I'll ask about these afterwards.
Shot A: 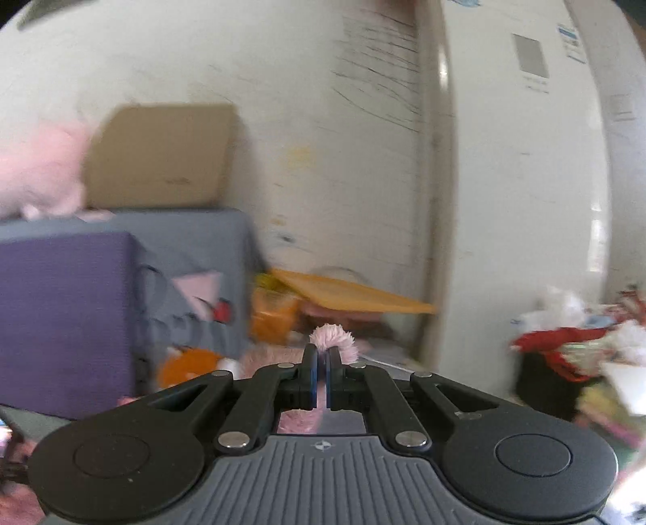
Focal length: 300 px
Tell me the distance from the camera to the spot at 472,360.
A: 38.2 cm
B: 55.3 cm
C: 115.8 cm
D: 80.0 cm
B: 55.3 cm
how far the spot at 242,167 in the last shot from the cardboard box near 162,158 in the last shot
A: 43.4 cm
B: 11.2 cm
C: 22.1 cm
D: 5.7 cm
C: 22.1 cm
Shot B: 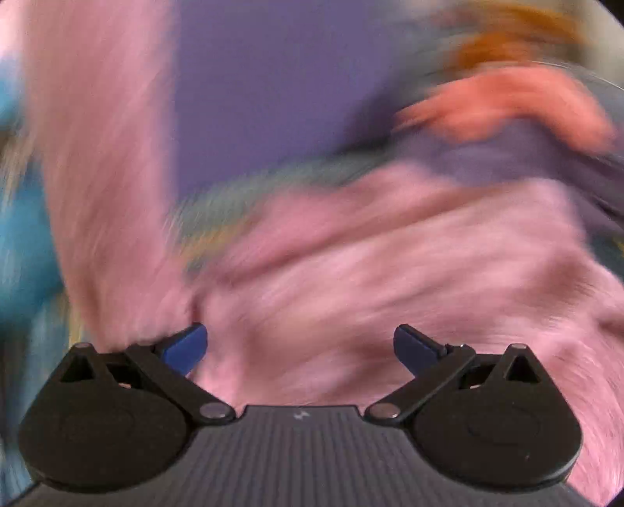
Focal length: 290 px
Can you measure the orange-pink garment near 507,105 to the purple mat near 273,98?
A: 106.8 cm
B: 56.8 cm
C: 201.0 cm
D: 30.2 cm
D: 30.2 cm
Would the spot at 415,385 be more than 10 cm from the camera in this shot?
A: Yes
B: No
B: No
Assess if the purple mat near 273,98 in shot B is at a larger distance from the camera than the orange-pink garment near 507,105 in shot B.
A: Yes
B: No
A: Yes
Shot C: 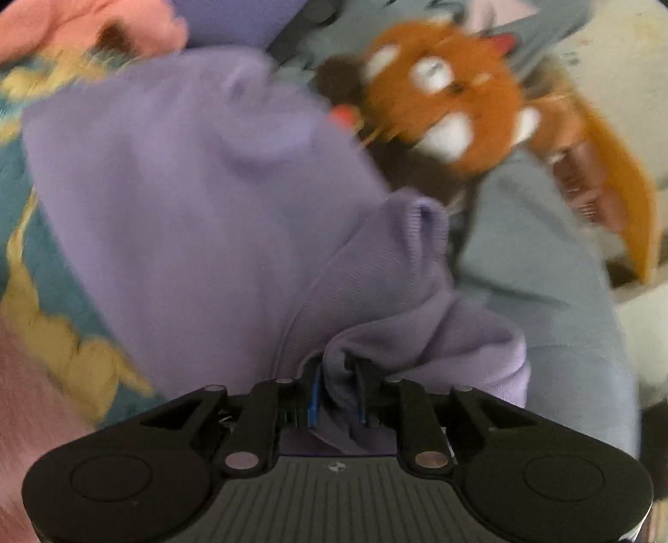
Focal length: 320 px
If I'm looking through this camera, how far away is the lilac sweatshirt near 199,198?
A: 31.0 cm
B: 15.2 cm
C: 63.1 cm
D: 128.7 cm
B: 15.2 cm
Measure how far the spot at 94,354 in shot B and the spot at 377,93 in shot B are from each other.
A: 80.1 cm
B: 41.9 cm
B: 41.9 cm
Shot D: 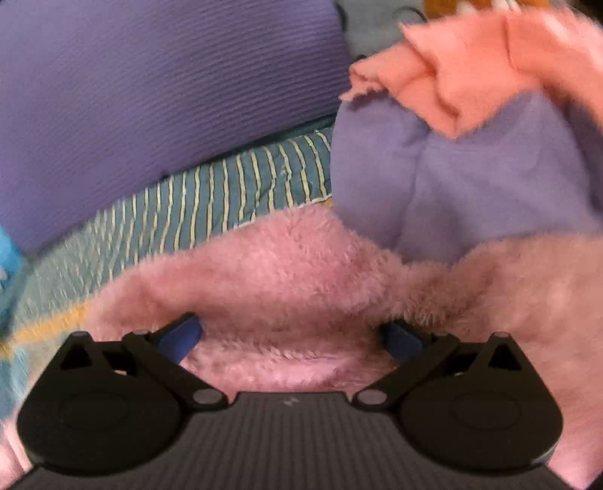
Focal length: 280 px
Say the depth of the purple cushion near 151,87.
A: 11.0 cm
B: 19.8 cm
B: 19.8 cm
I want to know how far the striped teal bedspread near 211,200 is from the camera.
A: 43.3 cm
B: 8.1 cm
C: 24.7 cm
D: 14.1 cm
C: 24.7 cm
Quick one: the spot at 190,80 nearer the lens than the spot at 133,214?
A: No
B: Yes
B: Yes
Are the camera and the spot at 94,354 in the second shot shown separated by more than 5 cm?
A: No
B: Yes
B: Yes
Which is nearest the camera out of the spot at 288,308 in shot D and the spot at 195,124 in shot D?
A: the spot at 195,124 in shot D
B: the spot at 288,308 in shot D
B: the spot at 288,308 in shot D
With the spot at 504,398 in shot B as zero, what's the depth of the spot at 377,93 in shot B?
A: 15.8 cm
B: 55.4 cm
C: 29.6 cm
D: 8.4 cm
C: 29.6 cm
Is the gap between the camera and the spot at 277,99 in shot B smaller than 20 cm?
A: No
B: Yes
A: No
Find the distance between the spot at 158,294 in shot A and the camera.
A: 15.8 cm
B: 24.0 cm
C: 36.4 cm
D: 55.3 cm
D: 55.3 cm
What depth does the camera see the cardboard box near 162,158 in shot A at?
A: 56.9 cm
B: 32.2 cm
A: 56.9 cm
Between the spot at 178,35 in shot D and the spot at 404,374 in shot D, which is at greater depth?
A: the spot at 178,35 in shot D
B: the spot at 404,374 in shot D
A: the spot at 178,35 in shot D
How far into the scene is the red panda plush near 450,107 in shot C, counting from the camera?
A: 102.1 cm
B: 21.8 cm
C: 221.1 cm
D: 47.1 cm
B: 21.8 cm
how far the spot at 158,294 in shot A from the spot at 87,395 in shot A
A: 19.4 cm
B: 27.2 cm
B: 27.2 cm
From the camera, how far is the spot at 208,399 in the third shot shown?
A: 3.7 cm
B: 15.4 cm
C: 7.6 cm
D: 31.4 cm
C: 7.6 cm
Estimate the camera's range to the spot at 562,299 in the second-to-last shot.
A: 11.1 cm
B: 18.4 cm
B: 18.4 cm
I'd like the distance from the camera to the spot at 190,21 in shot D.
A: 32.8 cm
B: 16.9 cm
B: 16.9 cm
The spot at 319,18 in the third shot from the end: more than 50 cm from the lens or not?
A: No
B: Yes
A: No
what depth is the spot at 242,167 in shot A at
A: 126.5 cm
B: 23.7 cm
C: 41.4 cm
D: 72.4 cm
D: 72.4 cm
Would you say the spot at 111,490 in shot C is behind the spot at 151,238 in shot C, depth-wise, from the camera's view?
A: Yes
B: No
B: No
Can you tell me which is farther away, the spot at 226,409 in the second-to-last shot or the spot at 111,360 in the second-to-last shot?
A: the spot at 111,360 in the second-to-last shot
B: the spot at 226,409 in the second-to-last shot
A: the spot at 111,360 in the second-to-last shot
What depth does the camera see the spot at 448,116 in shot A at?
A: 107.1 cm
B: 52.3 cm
B: 52.3 cm
